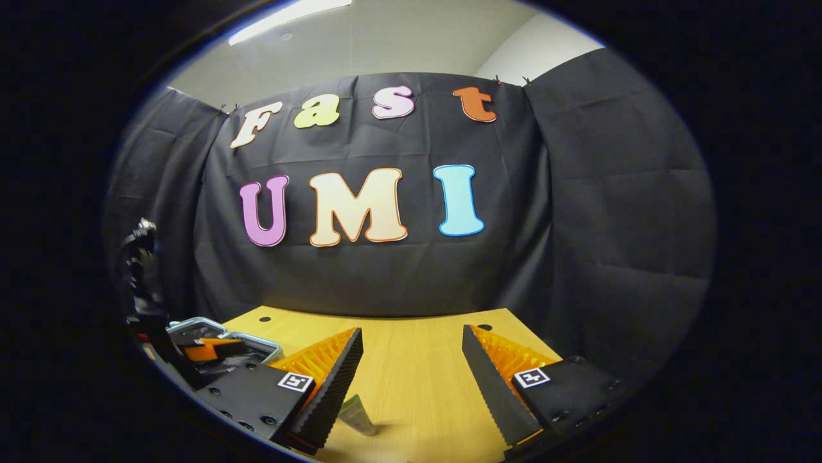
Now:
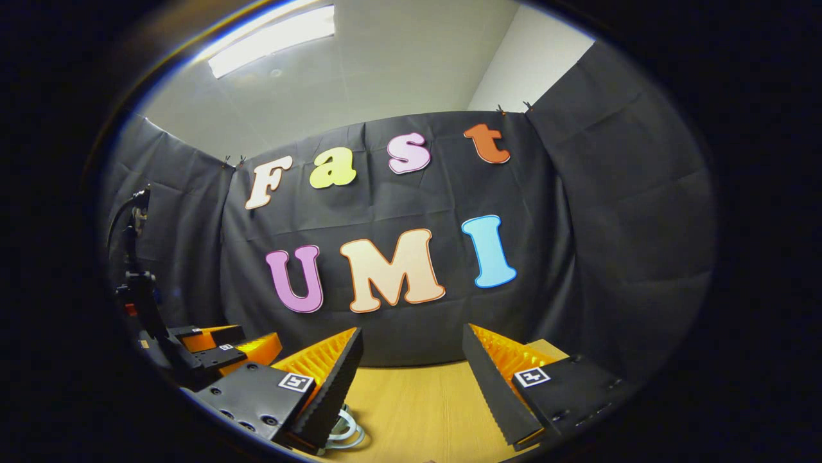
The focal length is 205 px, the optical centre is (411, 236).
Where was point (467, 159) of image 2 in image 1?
[451, 113]
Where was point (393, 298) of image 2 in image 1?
[354, 233]
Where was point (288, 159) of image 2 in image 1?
[278, 104]
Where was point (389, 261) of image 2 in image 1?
[355, 195]
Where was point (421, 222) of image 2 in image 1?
[393, 163]
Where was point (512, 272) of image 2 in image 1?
[480, 224]
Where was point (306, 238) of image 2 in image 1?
[280, 171]
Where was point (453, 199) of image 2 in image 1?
[429, 145]
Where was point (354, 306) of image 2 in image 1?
[314, 239]
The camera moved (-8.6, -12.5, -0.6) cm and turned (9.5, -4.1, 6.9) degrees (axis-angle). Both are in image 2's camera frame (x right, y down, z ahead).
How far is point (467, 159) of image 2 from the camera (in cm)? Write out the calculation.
Same point in image 1: (451, 113)
Lens distortion: too large to triangulate
Depth by eye ≈ 88.2 cm
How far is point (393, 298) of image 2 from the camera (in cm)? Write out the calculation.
Same point in image 1: (354, 233)
Lens distortion: too large to triangulate
Depth by eye ≈ 71.9 cm
